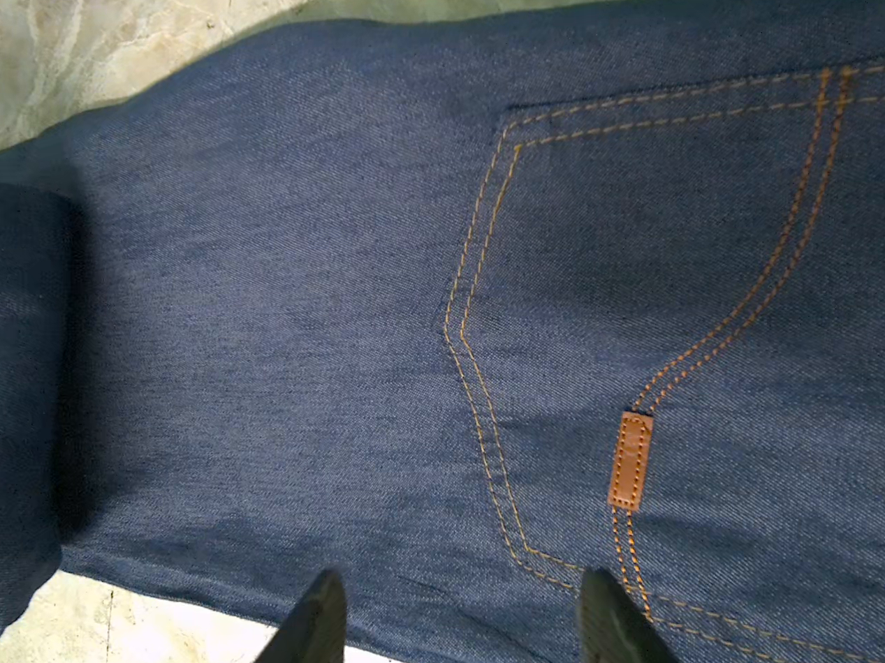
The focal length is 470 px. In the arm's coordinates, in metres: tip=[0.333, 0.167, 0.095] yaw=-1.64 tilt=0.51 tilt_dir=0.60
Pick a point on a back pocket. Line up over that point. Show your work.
Back pocket: pixel (715, 349)
Spot straight below the gripper: (525, 464)
Offset right in the picture ≈ 0.057 m
Offset up in the picture ≈ 0.040 m
Picture right, in the arm's axes = (cos(yaw), sin(yaw)) = (cos(-1.64), sin(-1.64)) = (-0.069, -0.998)
Picture up, in the arm's axes = (-sin(yaw), cos(yaw)) = (0.998, -0.069)
Move = offset right × picture right + offset up × picture up = 0.057 × (-0.069, -0.998) + 0.040 × (0.998, -0.069) = (0.036, -0.060) m
Goal = tip + move = (0.333, 0.167) + (0.036, -0.060) = (0.369, 0.107) m
Distance to move = √(0.036² + (-0.060)²) = 0.070 m
Lined up to begin with (within 0.02 m)? 0.070 ≥ 0.02, so no
